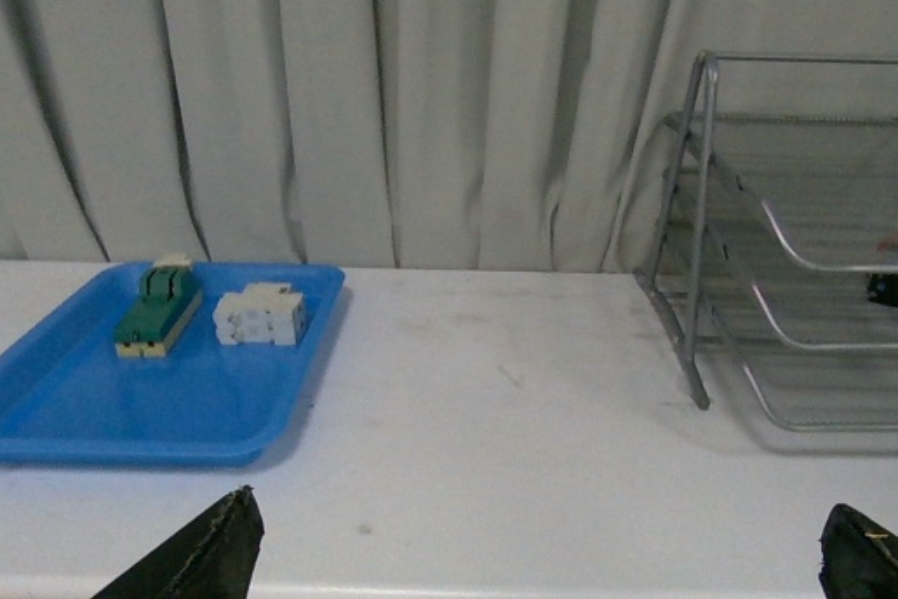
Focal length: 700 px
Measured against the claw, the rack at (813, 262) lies right.
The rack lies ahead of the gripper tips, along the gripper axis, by 34.2 cm.
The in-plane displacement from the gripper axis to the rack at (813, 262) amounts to 21.7 cm to the right and 10.6 cm down.
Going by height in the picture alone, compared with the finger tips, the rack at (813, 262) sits higher.
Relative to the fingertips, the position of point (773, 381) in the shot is higher.
